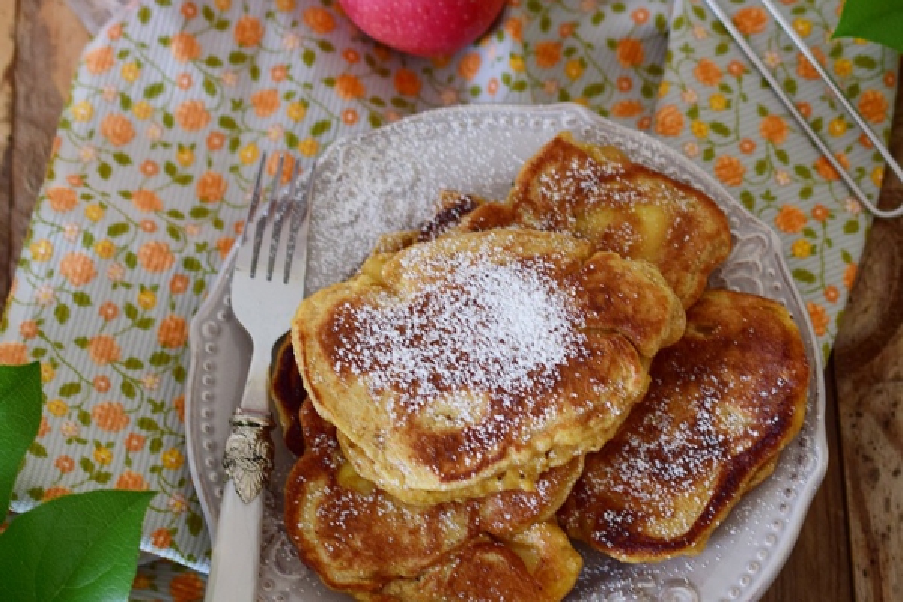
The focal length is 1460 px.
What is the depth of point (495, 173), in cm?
52.0
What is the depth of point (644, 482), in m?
0.472
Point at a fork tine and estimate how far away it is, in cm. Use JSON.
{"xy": [280, 220], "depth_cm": 50.4}
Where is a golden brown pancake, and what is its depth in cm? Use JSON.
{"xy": [482, 355], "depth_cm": 45.6}
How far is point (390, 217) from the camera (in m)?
0.513
